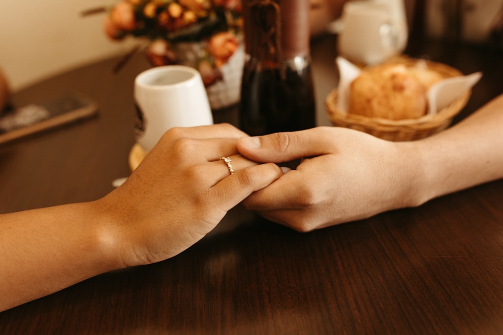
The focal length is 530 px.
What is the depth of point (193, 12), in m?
0.696
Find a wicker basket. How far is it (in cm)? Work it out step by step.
Position in the image: (403, 124)
Edge pixels: (334, 124), (467, 101)
Size in the image = sqrt((467 - 334)^2 + (124 - 101)^2) = 135 px
Real size: about 16.1 cm
Depth = focal length * real size / size in the image = 530 * 16.1 / 135 = 63.2 cm
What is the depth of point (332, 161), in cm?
52.1
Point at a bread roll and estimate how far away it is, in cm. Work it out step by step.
Position in the image: (391, 92)
Edge pixels: (349, 98), (438, 79)
Size in the image = sqrt((438 - 349)^2 + (98 - 79)^2) = 91 px
Real size: about 11.4 cm
Depth = focal length * real size / size in the image = 530 * 11.4 / 91 = 66.4 cm
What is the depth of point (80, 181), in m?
0.650
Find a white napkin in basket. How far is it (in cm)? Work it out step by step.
Position in the image: (433, 94)
Edge pixels: (338, 83), (471, 87)
Size in the image = sqrt((471 - 338)^2 + (87 - 83)^2) = 133 px
Real size: about 17.0 cm
Depth = focal length * real size / size in the image = 530 * 17.0 / 133 = 67.7 cm
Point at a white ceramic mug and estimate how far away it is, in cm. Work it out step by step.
Position in the image: (168, 102)
Edge pixels: (136, 129), (199, 76)
Size in the image = sqrt((199 - 136)^2 + (129 - 76)^2) = 82 px
Real size: about 9.5 cm
Depth = focal length * real size / size in the image = 530 * 9.5 / 82 = 61.4 cm
